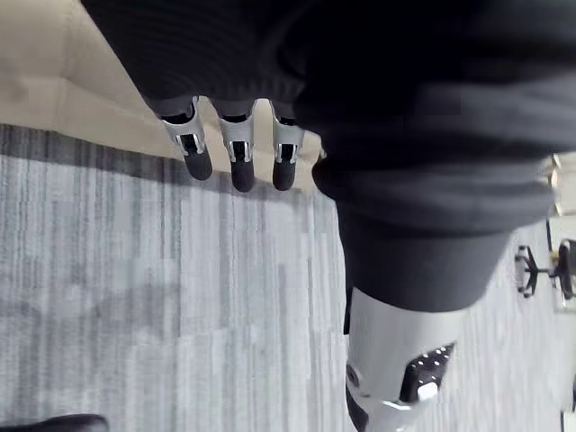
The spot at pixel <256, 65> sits 64 mm from the camera.
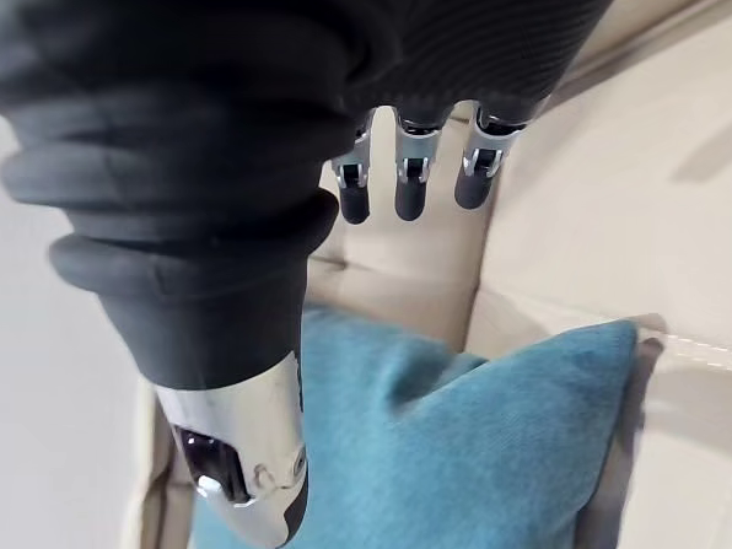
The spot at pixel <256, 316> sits 64 mm from the camera.
